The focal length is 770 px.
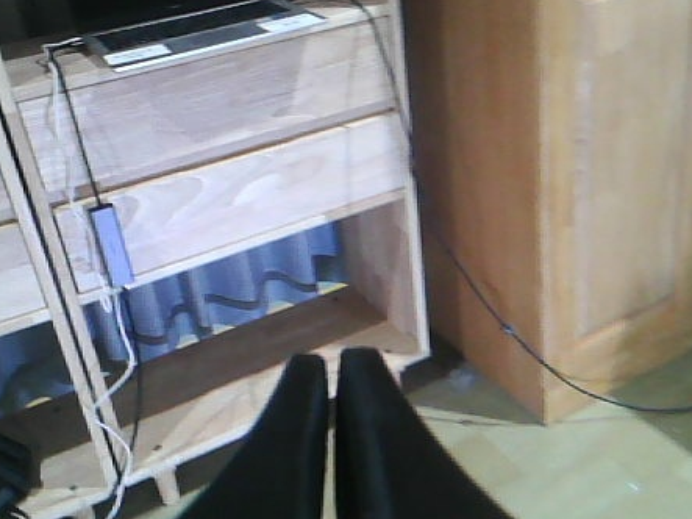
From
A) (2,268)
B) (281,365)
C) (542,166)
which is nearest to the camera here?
(2,268)

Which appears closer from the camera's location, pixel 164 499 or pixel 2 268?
pixel 2 268

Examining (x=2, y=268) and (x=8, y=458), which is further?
(x=8, y=458)

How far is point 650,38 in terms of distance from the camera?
1194 millimetres

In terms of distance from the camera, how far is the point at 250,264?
1664mm

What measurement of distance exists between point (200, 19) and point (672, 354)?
1.095 m

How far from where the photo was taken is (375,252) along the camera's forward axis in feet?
5.025

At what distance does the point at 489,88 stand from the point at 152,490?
0.904 metres

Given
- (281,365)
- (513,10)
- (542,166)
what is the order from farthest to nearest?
(281,365) → (542,166) → (513,10)

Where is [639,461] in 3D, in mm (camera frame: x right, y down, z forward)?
(490, 337, 1343)

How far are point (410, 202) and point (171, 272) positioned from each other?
426 millimetres

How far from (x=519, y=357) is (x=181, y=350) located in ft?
2.163

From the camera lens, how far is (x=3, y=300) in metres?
1.055

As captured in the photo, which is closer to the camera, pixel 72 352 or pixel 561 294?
pixel 72 352

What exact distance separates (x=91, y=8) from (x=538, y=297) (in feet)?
2.788

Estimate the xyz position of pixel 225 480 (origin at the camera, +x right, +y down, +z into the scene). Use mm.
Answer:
(-13, 24, 86)

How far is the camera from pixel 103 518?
1.339 metres

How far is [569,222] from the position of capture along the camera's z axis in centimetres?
126.7

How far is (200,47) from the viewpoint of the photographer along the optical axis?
3.292 ft

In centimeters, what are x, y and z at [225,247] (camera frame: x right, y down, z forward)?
(-18.5, -1.8, 118.5)

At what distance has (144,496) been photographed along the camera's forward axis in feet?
4.567

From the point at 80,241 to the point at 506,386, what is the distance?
0.859 meters

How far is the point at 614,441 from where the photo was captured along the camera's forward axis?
1.389 m
